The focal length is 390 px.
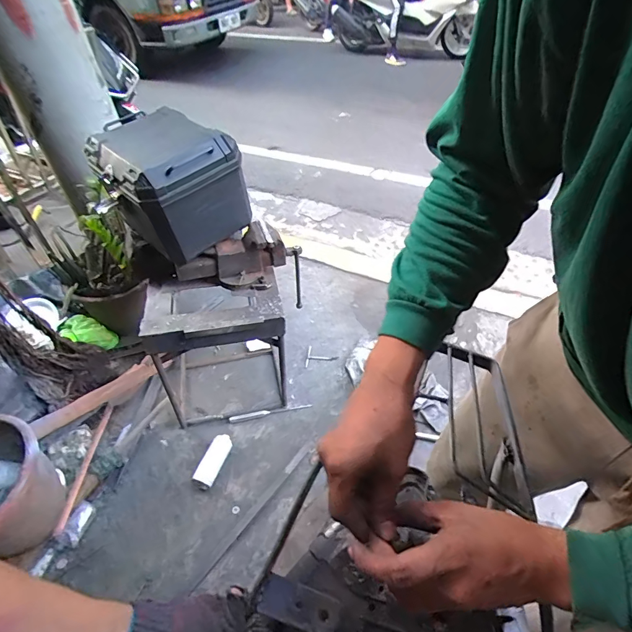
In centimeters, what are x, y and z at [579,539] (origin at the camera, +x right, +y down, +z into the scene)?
(20.1, 17.1, 30.0)

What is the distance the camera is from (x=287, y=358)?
159.7 centimetres

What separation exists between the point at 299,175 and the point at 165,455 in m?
2.10

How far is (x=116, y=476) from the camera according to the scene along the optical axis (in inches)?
49.20

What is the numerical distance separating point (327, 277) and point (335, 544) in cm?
161.0

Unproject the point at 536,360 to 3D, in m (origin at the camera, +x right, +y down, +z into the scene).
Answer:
(0.292, 0.059, 0.519)

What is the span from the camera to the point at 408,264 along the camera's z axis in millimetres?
394

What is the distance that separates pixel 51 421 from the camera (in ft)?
4.19

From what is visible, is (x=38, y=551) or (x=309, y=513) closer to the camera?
(x=309, y=513)

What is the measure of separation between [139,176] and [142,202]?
0.192ft

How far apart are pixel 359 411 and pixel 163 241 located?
870mm

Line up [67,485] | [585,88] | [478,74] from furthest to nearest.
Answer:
[67,485] > [478,74] > [585,88]

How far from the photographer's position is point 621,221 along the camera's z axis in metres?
0.23

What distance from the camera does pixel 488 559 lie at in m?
0.29

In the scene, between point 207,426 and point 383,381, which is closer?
point 383,381

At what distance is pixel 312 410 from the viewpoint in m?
1.45

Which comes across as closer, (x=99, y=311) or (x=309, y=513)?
(x=309, y=513)

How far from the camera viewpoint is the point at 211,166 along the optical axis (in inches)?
39.14

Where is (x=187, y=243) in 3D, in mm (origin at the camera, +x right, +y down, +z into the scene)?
(-357, -200, 1089)

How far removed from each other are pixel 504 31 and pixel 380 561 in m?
0.37

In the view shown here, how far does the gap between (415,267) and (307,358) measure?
1.26 m

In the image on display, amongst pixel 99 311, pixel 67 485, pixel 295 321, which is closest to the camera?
pixel 67 485

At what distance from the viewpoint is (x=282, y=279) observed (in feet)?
6.46
